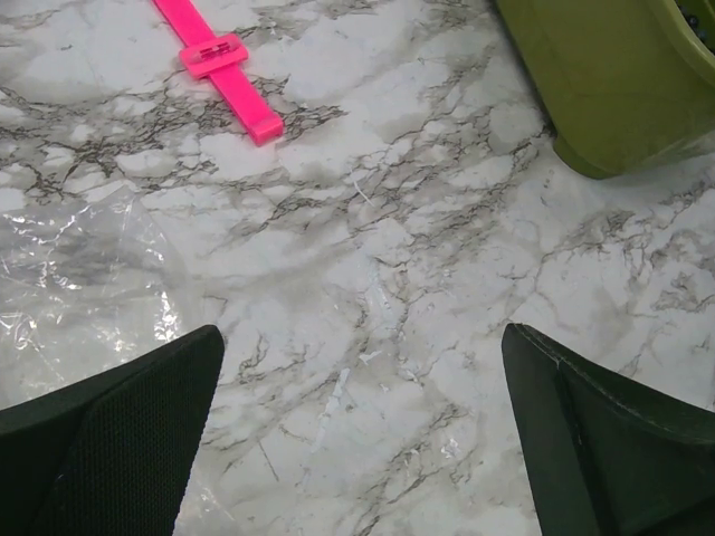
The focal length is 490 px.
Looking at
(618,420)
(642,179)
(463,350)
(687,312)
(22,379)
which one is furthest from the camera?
(642,179)

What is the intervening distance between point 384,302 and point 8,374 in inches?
9.72

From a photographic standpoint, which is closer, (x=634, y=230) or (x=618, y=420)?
(x=618, y=420)

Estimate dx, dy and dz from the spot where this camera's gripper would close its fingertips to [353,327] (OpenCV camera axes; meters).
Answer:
(-0.004, 0.025, 0.216)

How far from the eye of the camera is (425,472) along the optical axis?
0.346 m

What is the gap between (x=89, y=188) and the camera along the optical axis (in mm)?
346

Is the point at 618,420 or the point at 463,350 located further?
the point at 463,350

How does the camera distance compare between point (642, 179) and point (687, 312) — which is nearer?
point (687, 312)

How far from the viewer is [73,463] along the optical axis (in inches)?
3.15

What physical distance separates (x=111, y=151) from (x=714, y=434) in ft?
1.266

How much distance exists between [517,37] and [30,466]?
0.516m

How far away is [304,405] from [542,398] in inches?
9.71

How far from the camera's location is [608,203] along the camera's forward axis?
0.471 metres

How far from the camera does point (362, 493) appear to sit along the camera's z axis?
1.085 ft

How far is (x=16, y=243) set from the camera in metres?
0.323

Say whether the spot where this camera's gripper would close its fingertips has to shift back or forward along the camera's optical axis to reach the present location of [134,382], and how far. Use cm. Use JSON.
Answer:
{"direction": "back", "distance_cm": 5.0}

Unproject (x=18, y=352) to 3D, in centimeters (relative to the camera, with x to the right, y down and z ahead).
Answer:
(-20.7, 5.2, 30.5)

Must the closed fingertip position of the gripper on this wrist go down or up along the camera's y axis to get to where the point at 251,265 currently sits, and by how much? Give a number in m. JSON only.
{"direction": "up", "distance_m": 0.022}

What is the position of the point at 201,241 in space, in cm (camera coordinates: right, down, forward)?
(-11.1, -1.9, 35.5)

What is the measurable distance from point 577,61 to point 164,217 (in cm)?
36.0

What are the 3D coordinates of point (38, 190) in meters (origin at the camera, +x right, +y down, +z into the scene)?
(-0.214, -0.052, 0.337)

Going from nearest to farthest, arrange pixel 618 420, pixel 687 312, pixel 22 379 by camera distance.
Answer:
pixel 618 420, pixel 22 379, pixel 687 312

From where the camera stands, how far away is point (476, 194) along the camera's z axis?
0.431 meters

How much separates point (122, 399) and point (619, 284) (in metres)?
0.458

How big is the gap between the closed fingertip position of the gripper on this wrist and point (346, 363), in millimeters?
212

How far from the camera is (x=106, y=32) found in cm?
38.4

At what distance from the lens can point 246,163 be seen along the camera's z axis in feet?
1.253
